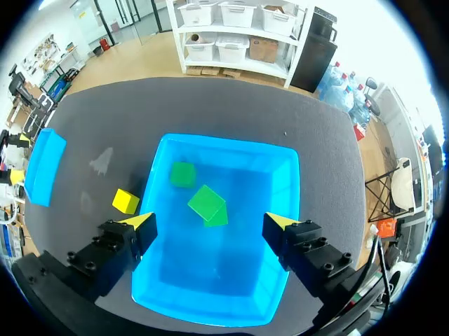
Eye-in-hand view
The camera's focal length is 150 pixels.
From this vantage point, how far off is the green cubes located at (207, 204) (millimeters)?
About 148mm from the camera.
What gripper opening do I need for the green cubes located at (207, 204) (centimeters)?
I'd put it at 3.0cm.
